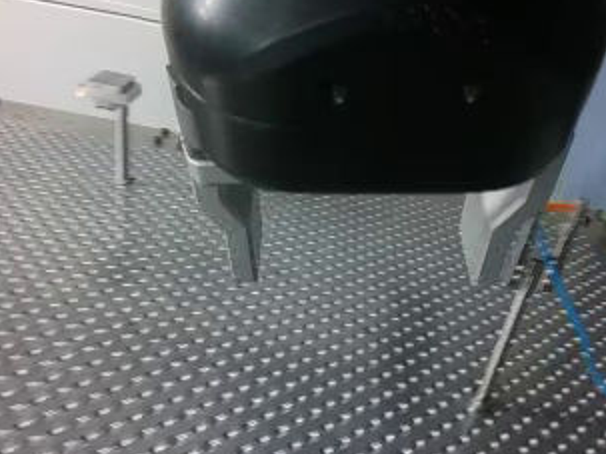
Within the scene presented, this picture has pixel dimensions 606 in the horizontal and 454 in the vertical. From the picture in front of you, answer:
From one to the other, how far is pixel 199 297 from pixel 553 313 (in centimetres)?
32.1

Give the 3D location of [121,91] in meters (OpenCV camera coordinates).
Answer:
(-0.162, -0.121, 0.550)

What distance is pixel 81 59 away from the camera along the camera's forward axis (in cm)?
121.9

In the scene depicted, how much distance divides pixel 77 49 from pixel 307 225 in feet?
2.67

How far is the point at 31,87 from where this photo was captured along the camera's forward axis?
1.26 m

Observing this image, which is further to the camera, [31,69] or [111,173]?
[31,69]

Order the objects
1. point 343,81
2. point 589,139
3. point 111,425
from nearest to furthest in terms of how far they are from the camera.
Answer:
point 343,81, point 111,425, point 589,139

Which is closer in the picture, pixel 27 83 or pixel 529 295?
pixel 529 295

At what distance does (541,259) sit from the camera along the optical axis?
0.37 meters

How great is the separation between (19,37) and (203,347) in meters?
1.02

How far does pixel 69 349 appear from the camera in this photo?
0.42 m

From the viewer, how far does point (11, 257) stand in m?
0.50

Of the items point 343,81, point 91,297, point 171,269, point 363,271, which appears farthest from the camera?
point 363,271

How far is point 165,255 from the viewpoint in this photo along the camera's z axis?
1.755ft

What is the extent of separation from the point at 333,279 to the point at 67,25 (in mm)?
913

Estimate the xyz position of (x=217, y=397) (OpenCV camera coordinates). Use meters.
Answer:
(-0.057, 0.112, 0.399)

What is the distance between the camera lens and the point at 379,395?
42.4cm

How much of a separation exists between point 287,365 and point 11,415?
0.18 meters

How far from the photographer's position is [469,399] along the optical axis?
43.5 centimetres

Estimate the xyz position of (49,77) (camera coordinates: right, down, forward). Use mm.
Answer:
(-508, -300, 1245)

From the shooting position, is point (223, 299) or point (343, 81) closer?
point (343, 81)

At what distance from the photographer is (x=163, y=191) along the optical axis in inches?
25.15

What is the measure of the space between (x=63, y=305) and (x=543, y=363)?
0.38 meters
